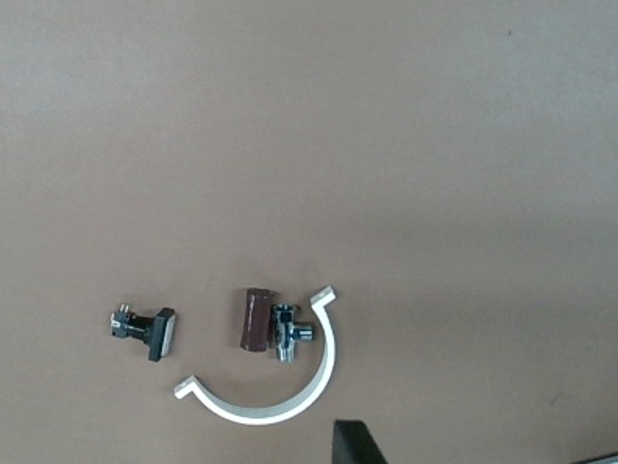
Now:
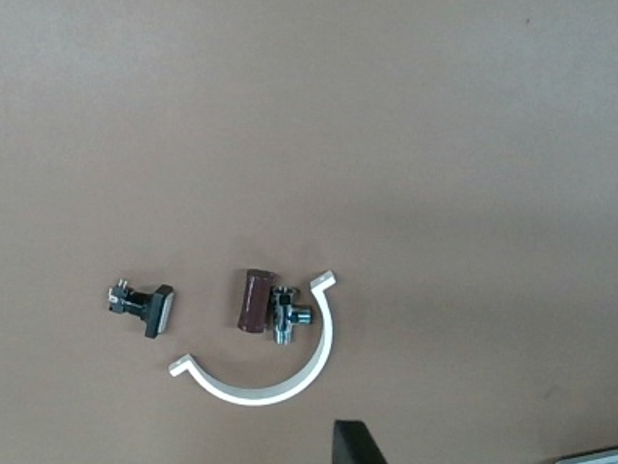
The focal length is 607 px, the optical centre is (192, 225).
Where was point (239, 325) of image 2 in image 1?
[242, 345]
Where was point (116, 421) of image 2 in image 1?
[123, 446]
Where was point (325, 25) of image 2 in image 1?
[312, 46]
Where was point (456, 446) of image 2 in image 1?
[465, 456]
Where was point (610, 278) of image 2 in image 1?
[609, 282]
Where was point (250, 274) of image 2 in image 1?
[250, 293]
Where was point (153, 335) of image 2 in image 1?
[157, 358]
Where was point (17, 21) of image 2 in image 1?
[11, 55]
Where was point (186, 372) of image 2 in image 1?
[191, 394]
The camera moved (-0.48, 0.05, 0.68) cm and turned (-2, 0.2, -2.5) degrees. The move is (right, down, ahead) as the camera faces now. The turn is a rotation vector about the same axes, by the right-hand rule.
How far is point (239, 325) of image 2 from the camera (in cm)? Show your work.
Match in image 1: (242, 345)
Lens distortion: small
With the camera's turn undone = (242, 345) rotated by (2, -0.2, 2.5) degrees = (235, 325)
Parallax in x = 235 - 239 = -4 px, too small to triangulate
Estimated depth ≈ 62.6 cm
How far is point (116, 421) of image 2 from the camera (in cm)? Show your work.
Match in image 1: (123, 446)
Lens distortion: small
With the camera's turn undone = (123, 446) rotated by (2, -0.2, 2.5) degrees = (113, 419)
Parallax in x = 113 - 116 = -3 px, too small to triangulate
Estimated depth ≈ 67.8 cm
